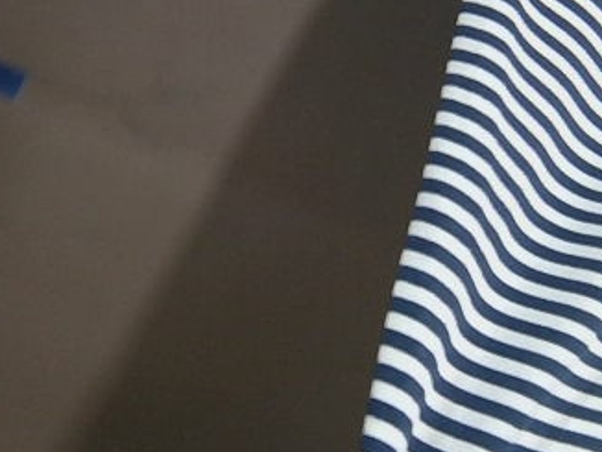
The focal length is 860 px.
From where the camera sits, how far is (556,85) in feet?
0.800

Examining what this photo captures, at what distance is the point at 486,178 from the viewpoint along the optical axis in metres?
0.219

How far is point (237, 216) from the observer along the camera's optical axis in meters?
0.285

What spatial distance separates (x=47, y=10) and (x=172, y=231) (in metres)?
0.083

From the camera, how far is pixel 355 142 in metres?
0.282

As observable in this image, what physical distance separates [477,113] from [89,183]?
0.133m

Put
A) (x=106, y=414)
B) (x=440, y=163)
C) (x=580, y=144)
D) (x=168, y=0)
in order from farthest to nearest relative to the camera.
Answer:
(x=106, y=414) > (x=168, y=0) > (x=580, y=144) > (x=440, y=163)

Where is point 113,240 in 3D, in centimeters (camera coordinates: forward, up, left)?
(28.6, -0.5, 6.3)

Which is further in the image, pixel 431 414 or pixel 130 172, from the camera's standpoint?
pixel 130 172

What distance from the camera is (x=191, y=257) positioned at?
0.287 meters

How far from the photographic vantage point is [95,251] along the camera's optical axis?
286mm

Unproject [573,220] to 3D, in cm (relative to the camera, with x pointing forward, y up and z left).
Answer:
(24.2, 0.2, -7.6)

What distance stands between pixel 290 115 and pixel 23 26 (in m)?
0.092

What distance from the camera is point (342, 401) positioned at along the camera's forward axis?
295mm

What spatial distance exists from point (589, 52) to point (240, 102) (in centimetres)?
10.9

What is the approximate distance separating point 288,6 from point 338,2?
16 mm

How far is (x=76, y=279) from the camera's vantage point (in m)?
0.288

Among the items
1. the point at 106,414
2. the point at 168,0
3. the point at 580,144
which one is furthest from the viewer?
the point at 106,414

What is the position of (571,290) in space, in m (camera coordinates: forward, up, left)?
(0.235, -0.017, -0.073)

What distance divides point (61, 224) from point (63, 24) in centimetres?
6.6

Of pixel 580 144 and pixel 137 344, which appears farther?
pixel 137 344

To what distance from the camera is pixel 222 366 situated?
29.3 centimetres

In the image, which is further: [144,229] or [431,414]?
[144,229]
